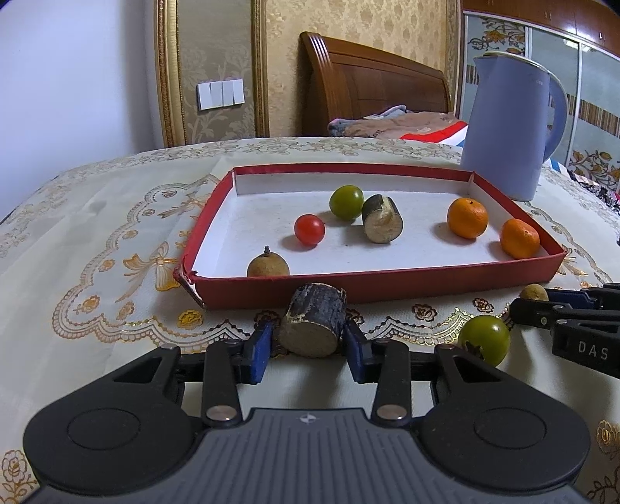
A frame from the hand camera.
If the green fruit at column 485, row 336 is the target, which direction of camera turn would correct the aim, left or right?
Right.
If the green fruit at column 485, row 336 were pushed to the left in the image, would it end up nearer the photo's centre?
Yes.
